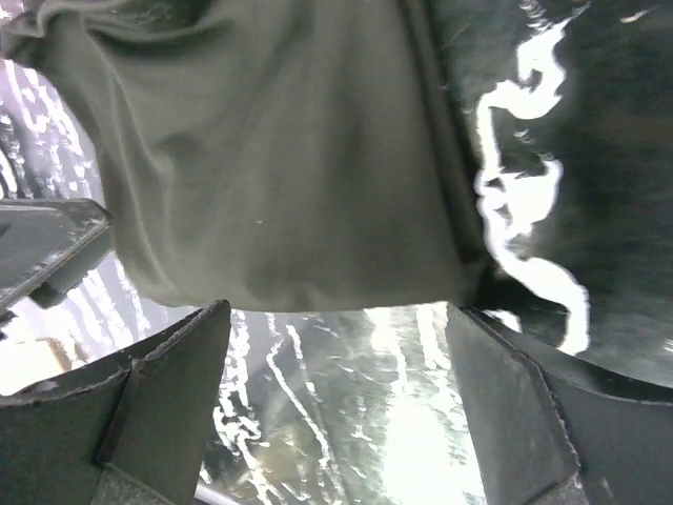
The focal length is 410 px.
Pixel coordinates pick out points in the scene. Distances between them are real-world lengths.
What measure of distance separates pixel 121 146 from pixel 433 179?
0.15 metres

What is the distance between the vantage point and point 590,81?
0.342ft

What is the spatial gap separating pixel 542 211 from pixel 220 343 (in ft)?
0.36

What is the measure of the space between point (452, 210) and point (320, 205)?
0.153 feet

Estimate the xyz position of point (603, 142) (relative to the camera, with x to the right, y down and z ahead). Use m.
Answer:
(0.069, -0.030, 0.107)

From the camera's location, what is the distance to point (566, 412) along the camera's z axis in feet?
0.23

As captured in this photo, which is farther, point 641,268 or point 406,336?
point 406,336

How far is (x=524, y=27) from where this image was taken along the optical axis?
0.356 feet

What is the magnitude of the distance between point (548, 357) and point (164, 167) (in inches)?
6.43

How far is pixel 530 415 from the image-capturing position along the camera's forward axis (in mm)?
85

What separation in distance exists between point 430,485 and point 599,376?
13.7cm

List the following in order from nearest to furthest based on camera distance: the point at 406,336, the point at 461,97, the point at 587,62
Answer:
the point at 587,62
the point at 461,97
the point at 406,336

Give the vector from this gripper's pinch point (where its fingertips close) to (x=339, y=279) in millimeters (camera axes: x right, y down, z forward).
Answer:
(1, -11, 6)

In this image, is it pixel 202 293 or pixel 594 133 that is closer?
pixel 594 133

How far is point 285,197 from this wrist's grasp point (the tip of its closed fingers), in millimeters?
47

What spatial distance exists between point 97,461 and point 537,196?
124 mm

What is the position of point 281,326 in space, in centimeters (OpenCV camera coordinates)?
(-3.1, 3.6, 21.2)

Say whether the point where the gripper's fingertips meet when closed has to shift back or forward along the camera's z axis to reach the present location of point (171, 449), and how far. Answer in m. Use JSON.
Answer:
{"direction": "back", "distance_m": 0.050}

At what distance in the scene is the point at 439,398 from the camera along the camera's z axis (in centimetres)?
16.9

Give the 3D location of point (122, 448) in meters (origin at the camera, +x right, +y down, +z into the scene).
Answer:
(-0.041, 0.036, 0.077)

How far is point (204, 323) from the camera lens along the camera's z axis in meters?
0.12

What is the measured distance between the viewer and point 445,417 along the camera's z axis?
17.0 cm

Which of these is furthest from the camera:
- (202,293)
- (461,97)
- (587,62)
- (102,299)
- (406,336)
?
(102,299)

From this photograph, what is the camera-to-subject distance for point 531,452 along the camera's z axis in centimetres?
8.5

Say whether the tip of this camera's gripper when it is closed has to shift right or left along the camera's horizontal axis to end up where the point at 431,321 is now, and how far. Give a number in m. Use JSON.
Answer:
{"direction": "right", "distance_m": 0.037}

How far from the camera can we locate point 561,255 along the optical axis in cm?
12.3
